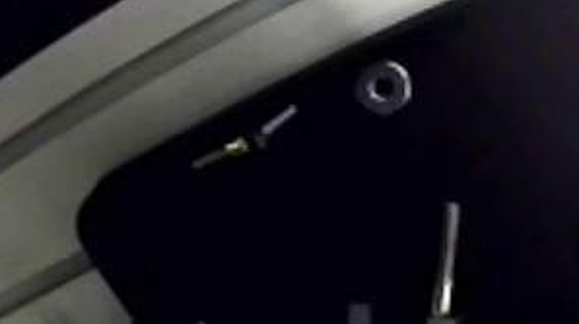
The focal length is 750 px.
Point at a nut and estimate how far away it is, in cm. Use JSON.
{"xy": [385, 86], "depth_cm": 23.5}
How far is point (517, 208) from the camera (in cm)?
25.3
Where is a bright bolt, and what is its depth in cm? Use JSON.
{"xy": [443, 264], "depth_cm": 25.4}
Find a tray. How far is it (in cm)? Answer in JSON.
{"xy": [540, 97], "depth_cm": 23.7}
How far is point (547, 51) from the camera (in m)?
0.23
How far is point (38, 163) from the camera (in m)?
0.25
